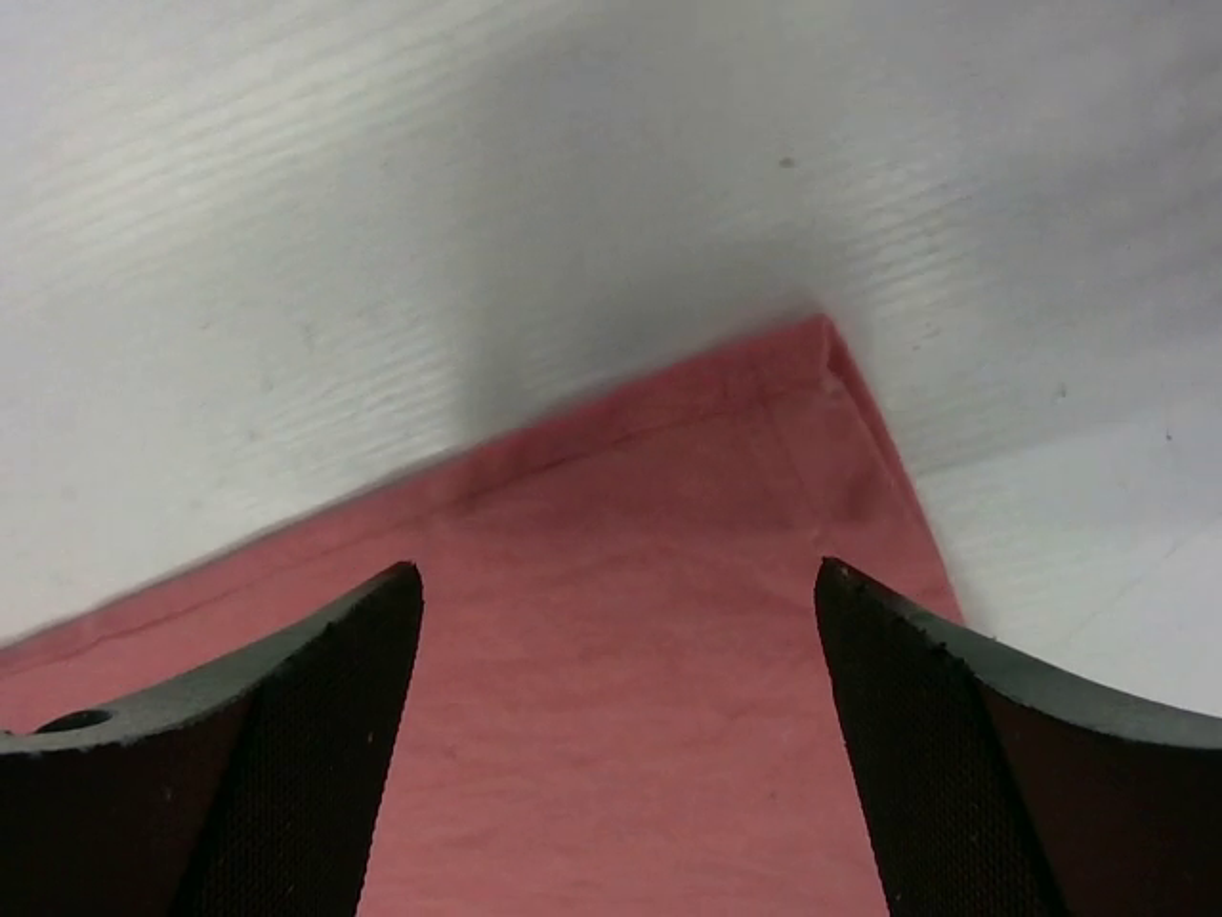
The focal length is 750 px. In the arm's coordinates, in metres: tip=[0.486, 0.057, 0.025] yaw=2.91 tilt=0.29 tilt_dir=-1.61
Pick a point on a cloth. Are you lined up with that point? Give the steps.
Cloth: pixel (621, 746)
Where the gripper would land: (623, 515)
Gap right in the image ≈ -0.001 m
Gap up in the image ≈ -0.080 m
Image right, in the arm's axes = (cos(yaw), sin(yaw)) = (cos(2.91), sin(2.91)) = (-0.973, 0.230)
Image up, in the arm's axes = (-sin(yaw), cos(yaw)) = (-0.230, -0.973)
Move = gap right · image right + gap up · image up = -0.001 · (-0.973, 0.230) + (-0.080) · (-0.230, -0.973) = (0.019, 0.078) m
New position = tip + move = (0.486, 0.057) + (0.019, 0.078) = (0.505, 0.135) m
Length of the move = √(0.019² + 0.078²) = 0.080 m
Lined up (within 0.02 m)? 0.080 ≥ 0.02, so no
